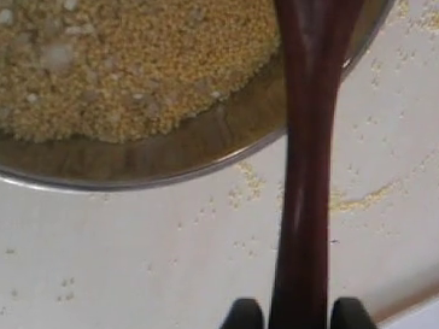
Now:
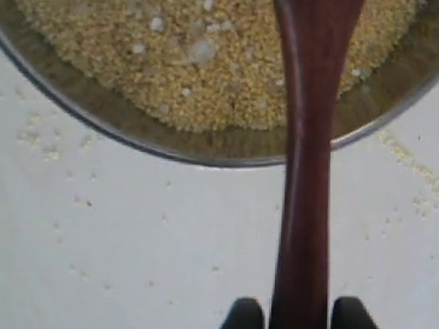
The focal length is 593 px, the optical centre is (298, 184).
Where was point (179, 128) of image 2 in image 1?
[17, 136]
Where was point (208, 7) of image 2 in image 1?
[69, 7]
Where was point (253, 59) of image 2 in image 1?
[113, 69]
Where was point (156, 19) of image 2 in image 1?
[5, 12]
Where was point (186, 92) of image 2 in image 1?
[32, 97]
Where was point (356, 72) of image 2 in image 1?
[216, 94]
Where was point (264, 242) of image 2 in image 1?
[71, 227]
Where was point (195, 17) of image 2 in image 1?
[53, 15]
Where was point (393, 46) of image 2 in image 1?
[254, 73]
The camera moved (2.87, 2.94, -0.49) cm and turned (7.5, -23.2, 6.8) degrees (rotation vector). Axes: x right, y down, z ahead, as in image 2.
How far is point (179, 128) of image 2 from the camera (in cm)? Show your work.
Match in image 1: (17, 136)
Lens distortion: small
With the camera's turn undone = (17, 136) rotated by (-7.5, 23.2, -6.8) degrees = (277, 232)
Shift in y = 232 − 128 = 104 px
Pixels from centre = 232 − 184 = 48 px
Depth = (focal length × move down − pixels from centre × move ahead) ÷ shift = (593 × 2.94 − 48 × (-0.49)) ÷ 104 = (1743.42 − (-23.52)) ÷ 104 = 1766.94 ÷ 104 = 17.0 cm
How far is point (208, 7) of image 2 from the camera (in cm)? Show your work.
Match in image 1: (69, 7)
Lens distortion: small
With the camera's turn undone = (69, 7) rotated by (-7.5, 23.2, -6.8) degrees = (309, 111)
Shift in y = 111 − 7 = 104 px
Pixels from centre = 111 − 184 = -73 px
Depth = (focal length × move down − pixels from centre × move ahead) ÷ shift = (593 × 2.94 − (-73) × (-0.49)) ÷ 104 = (1743.42 − 35.77) ÷ 104 = 1707.65 ÷ 104 = 16.4 cm
